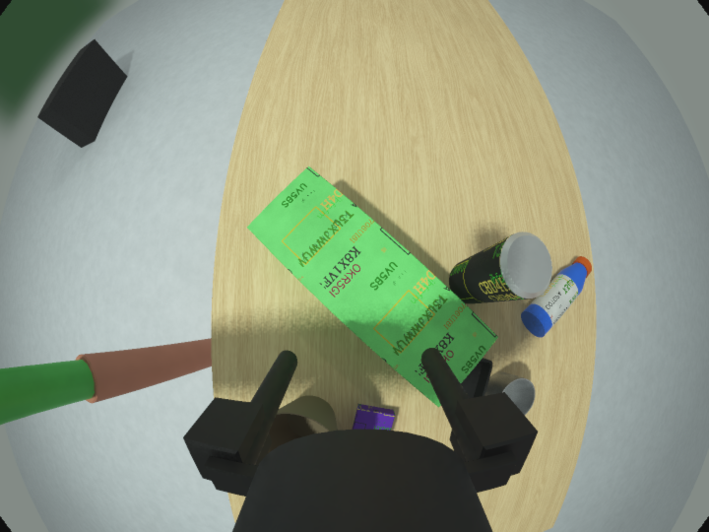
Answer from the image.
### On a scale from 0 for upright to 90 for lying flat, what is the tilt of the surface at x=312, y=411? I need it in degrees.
9

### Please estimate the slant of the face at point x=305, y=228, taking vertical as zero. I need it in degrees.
90

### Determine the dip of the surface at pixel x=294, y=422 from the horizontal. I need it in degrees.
1

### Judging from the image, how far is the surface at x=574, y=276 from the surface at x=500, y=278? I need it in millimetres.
191

